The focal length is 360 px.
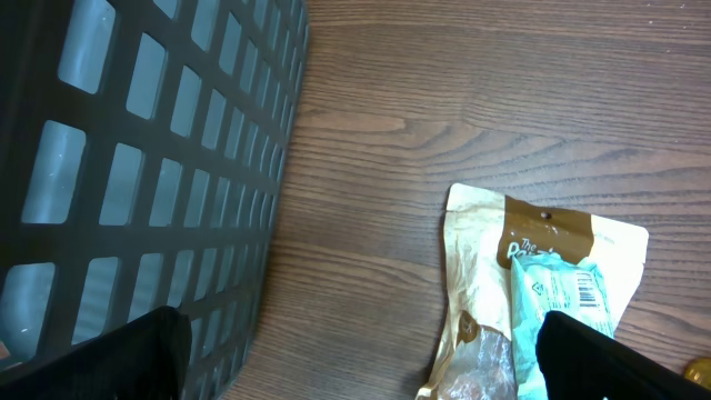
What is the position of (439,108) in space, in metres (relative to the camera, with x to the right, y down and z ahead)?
(0.072, -0.081, 0.314)

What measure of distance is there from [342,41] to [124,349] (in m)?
0.317

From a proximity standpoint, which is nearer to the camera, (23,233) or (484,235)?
(23,233)

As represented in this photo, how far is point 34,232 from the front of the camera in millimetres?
87

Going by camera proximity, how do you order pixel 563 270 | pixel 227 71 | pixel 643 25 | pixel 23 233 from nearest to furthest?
pixel 23 233
pixel 227 71
pixel 563 270
pixel 643 25

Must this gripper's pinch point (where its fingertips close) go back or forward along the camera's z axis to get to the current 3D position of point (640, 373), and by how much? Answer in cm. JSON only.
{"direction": "back", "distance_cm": 3.2}

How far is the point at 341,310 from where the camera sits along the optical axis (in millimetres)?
310

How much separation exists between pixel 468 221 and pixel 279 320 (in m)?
0.183

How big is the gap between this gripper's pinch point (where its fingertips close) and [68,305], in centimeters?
7.9

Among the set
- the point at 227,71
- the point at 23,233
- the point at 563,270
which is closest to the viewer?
the point at 23,233

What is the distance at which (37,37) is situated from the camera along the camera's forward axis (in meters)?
0.081

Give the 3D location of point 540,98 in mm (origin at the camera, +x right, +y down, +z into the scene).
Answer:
(155, -87, 302)

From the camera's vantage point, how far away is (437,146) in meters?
0.311

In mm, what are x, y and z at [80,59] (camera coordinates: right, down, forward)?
(-71, -36, 91)

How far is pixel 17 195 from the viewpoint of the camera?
82 millimetres

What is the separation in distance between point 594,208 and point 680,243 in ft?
0.217

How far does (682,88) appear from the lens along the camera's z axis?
28.6 centimetres

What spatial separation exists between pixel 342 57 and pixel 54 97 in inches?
10.79

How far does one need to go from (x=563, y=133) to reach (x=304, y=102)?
225 millimetres

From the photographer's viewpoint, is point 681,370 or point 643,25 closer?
point 681,370

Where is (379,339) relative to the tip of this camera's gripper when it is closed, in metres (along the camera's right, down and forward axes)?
(0.020, 0.083, 0.208)

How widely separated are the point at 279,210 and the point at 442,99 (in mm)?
175

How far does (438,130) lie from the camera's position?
0.312 meters

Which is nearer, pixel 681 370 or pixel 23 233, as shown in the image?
pixel 23 233

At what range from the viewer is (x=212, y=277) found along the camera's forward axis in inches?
7.53

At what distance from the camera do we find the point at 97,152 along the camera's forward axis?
101 millimetres

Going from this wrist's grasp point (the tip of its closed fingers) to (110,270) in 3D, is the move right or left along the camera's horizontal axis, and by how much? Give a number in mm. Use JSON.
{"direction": "left", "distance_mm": 77}
